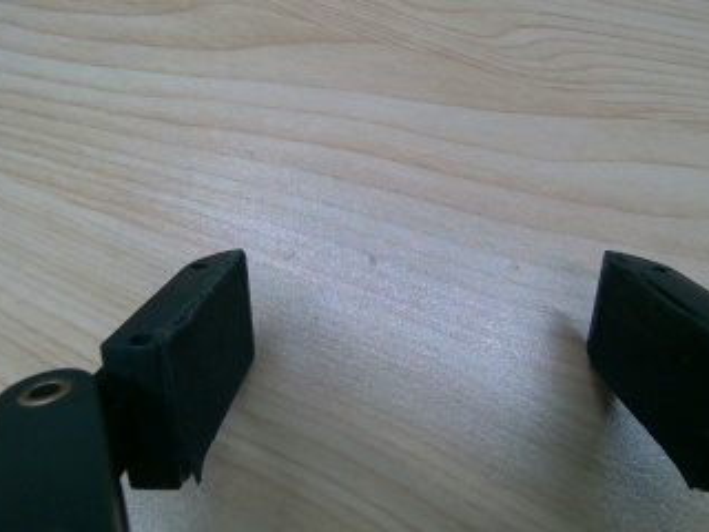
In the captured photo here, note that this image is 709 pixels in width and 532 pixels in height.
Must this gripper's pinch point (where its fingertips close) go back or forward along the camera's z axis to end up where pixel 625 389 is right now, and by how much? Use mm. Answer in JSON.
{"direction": "back", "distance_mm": 34}

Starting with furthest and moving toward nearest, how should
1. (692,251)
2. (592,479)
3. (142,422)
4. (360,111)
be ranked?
(360,111) → (692,251) → (592,479) → (142,422)

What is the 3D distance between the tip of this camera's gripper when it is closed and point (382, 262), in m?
0.011

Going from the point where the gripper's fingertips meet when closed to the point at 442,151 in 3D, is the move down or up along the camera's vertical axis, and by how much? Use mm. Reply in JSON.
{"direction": "up", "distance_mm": 37}

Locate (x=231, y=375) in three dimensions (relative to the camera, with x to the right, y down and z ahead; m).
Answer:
(-0.021, 0.019, 0.084)

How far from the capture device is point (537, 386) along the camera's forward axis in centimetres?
9.7

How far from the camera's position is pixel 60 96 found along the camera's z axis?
14.4 cm

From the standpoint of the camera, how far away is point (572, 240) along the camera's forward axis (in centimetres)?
11.3

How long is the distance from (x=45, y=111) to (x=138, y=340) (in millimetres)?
110

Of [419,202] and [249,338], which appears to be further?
[419,202]

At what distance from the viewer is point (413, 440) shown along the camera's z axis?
0.094 m

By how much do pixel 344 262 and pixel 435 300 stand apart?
0.075 ft

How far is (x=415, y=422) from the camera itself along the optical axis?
0.312ft

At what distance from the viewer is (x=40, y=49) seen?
0.154 m

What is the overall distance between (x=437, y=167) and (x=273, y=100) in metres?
0.052

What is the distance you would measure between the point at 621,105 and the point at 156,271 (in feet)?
0.434

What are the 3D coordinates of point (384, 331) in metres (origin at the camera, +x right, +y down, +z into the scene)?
(0.007, 0.014, 0.105)

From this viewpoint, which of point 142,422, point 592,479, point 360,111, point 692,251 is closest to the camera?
point 142,422

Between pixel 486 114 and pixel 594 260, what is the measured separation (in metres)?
0.051

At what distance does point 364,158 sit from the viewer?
0.128m

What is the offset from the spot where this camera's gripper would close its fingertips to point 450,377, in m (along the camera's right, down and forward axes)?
(0.005, 0.017, -0.013)

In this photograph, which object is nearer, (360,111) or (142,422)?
(142,422)

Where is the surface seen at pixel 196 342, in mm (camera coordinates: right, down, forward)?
(-23, 11, 71)

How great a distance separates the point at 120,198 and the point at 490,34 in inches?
4.68

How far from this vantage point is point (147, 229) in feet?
0.394

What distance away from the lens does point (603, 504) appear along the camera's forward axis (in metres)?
0.086

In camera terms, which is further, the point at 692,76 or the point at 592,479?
the point at 692,76
